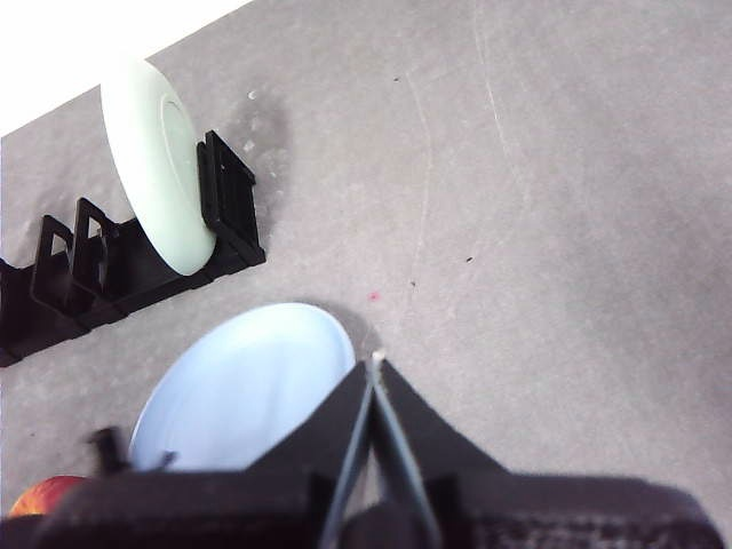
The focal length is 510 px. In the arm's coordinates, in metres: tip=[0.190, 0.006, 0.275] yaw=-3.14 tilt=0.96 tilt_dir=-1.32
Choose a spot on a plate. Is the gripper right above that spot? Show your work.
Plate: pixel (240, 395)
Spot straight below the gripper: (498, 506)
Offset right in the picture ≈ -0.215 m
Offset up in the picture ≈ 0.095 m
Picture right, in the arm's axes = (cos(yaw), sin(yaw)) = (cos(-3.14), sin(-3.14)) = (-1.000, -0.002)
Picture up, in the arm's axes = (-sin(yaw), cos(yaw)) = (0.002, -1.000)
Move = offset right × picture right + offset up × picture up = -0.215 × (-1.000, -0.002) + 0.095 × (0.002, -1.000) = (0.215, -0.095) m
Target = tip + move = (0.190, 0.006) + (0.215, -0.095) = (0.405, -0.089) m
Distance to move = √(0.215² + (-0.095)²) = 0.235 m
Lined up (within 0.02 m)? 0.235 ≥ 0.02, so no
